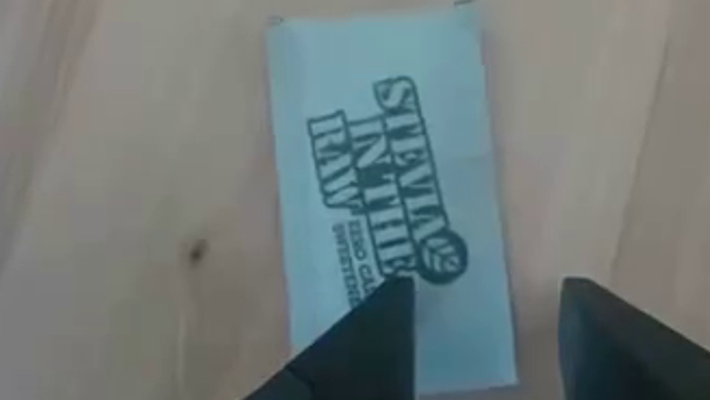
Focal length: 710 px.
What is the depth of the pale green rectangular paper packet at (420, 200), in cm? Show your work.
Physical size ≈ 3.5 cm
Opposite edges: (282, 213), (496, 193)
Apparent size = √((496 - 282)² + (213 - 193)²) = 215 px
Distance from the camera = focal length × physical size / apparent size = 710 × 3.5 / 215 = 11.6 cm
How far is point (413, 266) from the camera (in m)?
0.11
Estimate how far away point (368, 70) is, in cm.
11.8
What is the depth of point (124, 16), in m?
0.12
